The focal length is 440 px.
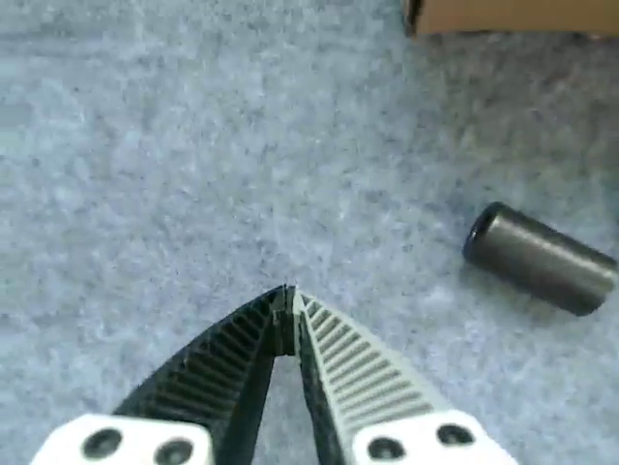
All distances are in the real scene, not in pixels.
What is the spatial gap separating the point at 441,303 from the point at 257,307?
0.166 ft

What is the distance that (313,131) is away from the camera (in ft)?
0.405

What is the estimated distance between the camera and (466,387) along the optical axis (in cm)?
12.2

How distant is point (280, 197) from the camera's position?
4.89 inches

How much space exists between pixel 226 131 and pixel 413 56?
2.20 inches

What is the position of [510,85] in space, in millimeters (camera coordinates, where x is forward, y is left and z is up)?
(119, -56, 38)

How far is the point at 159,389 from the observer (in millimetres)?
86

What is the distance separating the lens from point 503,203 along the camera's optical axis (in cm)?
11.1

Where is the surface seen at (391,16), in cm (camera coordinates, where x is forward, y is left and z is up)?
(12.2, -2.5, 5.8)

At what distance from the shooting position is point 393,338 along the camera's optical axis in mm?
123

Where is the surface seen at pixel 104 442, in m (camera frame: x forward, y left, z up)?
(0.072, 0.032, -0.035)

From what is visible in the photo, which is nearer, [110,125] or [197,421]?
[197,421]

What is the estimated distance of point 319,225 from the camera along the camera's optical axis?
124 millimetres

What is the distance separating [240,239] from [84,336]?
2.12 inches

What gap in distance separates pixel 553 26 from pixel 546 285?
0.066m

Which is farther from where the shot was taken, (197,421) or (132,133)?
(132,133)

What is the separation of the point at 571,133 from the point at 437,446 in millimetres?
92

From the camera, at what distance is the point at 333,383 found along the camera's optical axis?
88 mm

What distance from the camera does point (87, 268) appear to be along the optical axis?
0.129 metres

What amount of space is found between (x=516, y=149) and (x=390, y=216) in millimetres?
38
